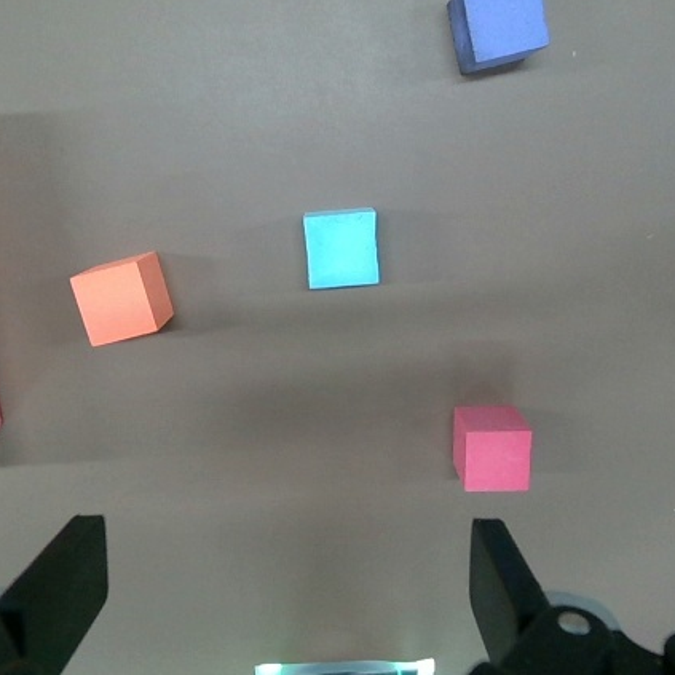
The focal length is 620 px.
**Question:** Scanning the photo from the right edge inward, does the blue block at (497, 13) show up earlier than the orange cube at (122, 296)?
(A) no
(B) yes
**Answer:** B

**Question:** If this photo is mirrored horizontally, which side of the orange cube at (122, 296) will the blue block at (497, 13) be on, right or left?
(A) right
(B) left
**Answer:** B

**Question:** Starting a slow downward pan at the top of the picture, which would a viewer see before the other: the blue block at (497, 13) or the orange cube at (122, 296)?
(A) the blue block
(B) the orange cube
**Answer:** A

